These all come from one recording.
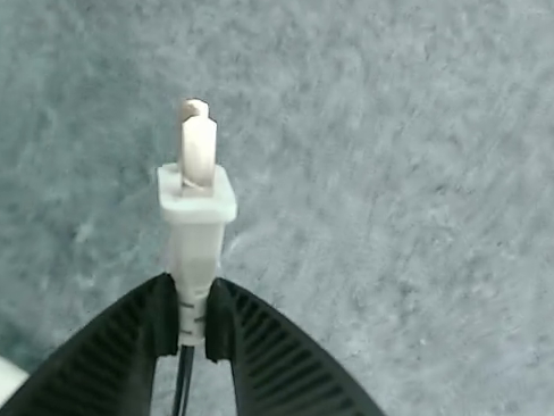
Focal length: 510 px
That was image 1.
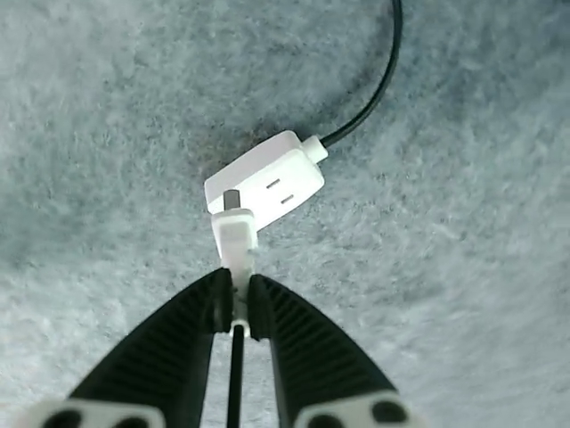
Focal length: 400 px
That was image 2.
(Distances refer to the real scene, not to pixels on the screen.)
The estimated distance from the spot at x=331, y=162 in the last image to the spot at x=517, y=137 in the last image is 11 cm.
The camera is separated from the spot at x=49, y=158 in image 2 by 20 cm.
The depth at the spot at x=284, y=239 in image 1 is 21 cm.
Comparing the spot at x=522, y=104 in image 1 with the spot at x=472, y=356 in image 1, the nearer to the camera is the spot at x=472, y=356 in image 1.
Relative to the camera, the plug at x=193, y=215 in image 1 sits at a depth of 11 cm.
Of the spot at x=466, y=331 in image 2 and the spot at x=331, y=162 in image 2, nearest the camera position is the spot at x=331, y=162 in image 2.
